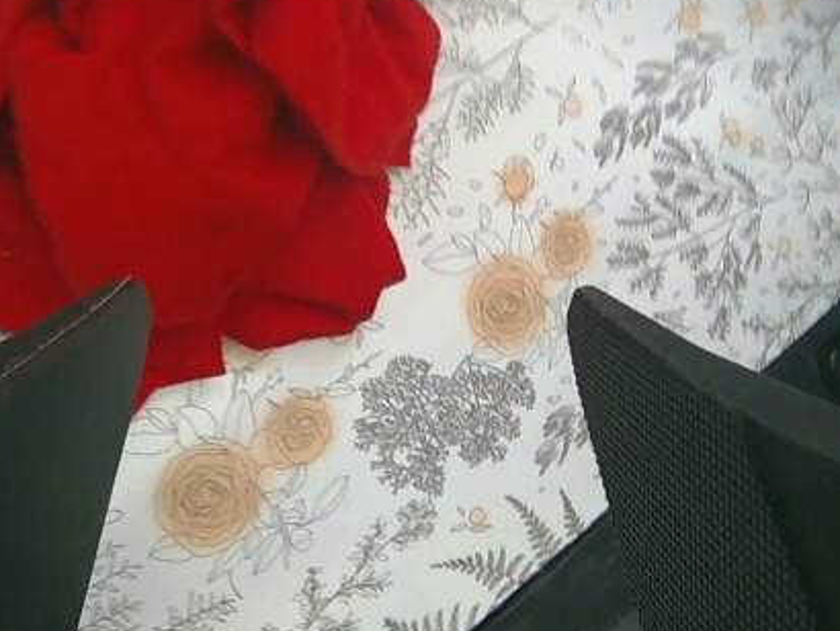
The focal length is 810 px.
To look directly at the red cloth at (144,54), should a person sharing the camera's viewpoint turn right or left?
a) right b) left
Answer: b
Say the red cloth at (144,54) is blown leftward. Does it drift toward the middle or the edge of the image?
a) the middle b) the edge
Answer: b
